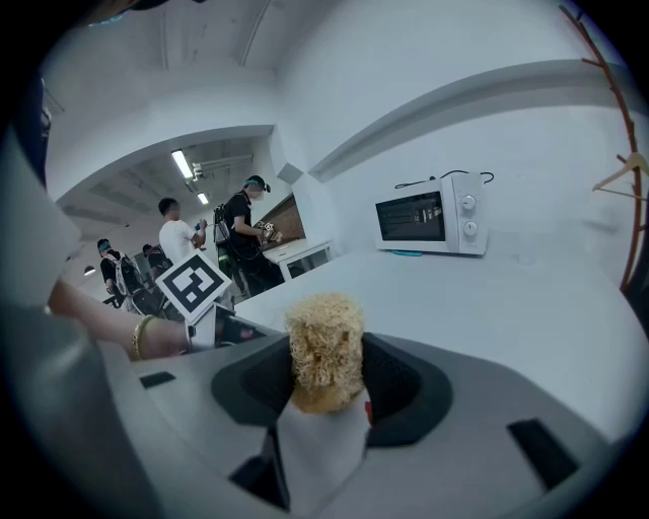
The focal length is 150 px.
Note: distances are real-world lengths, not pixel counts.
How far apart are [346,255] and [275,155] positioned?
5.099ft

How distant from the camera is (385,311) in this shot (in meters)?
0.303

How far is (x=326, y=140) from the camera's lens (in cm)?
111.1

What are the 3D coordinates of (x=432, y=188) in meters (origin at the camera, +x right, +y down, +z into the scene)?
(0.325, -0.217, 0.396)

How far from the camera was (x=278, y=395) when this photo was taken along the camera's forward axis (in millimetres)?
67

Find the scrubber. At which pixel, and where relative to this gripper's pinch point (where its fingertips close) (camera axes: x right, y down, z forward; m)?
(326,339), offset (0.006, -0.004, -0.021)

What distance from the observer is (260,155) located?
2.556 m

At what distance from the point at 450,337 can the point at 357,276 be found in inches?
13.53

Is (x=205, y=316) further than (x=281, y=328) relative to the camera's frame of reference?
No

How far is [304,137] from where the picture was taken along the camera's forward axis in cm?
131.2

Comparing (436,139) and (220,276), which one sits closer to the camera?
(220,276)

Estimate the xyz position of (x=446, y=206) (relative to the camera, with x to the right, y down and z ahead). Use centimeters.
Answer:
(35.0, -15.2, 37.2)

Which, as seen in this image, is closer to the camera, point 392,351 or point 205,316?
point 392,351

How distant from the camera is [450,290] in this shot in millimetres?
287

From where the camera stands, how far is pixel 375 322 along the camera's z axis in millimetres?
281

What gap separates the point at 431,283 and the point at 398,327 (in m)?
0.174

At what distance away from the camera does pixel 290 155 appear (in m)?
1.380

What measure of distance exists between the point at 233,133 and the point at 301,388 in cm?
206.0
